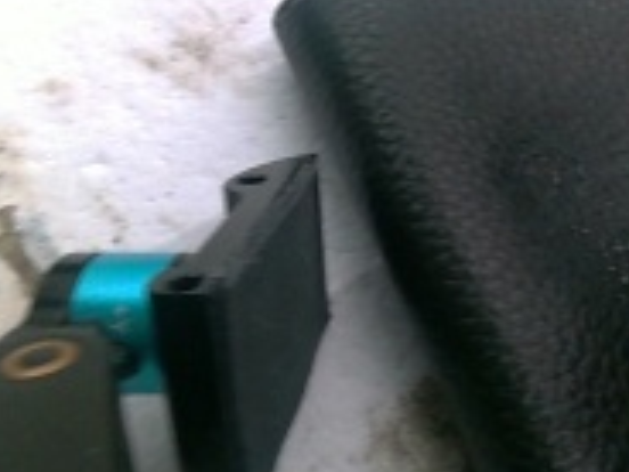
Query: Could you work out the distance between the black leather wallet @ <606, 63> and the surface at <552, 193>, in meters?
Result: 0.03
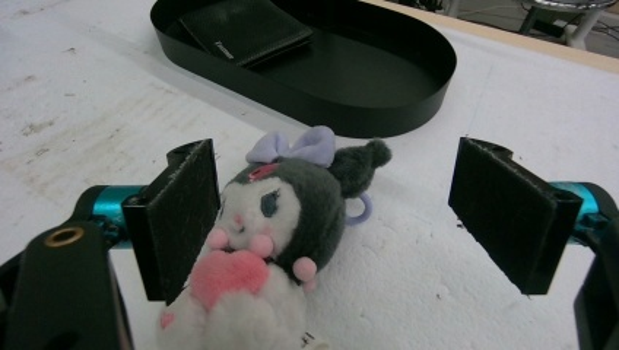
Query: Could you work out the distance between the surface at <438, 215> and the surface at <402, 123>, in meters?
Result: 0.07
